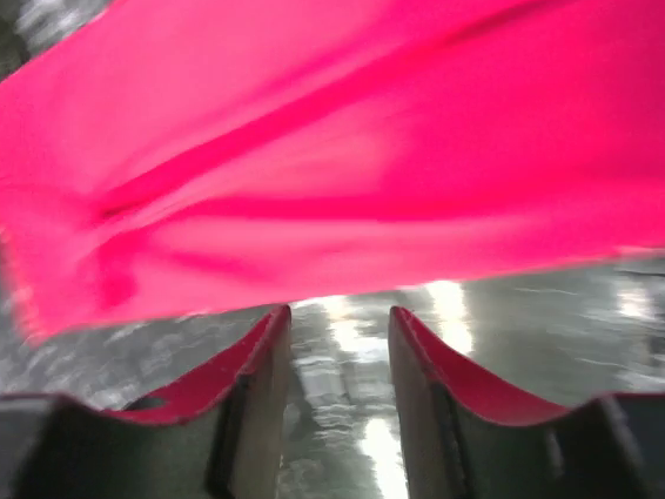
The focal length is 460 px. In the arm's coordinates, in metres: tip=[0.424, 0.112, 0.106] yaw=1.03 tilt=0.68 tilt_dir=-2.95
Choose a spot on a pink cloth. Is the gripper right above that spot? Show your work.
Pink cloth: at (249, 137)
Going straight down, the gripper lands at: (433, 232)
Error right in the image: about -0.109 m
Error up in the image: about 0.040 m
Image right, in the arm's axes = (cos(yaw), sin(yaw)) = (cos(1.03), sin(1.03)) = (0.515, 0.857)
Image up, in the arm's axes = (-sin(yaw), cos(yaw)) = (-0.857, 0.515)
Move = error right * image right + error up * image up = -0.109 * (0.515, 0.857) + 0.040 * (-0.857, 0.515) = (-0.090, -0.073) m
New position = tip + move = (0.424, 0.112) + (-0.090, -0.073) = (0.334, 0.039) m
Length of the move = sqrt((-0.090)^2 + (-0.073)^2) = 0.116 m
Lined up (within 0.02 m)? 0.116 >= 0.02, so no
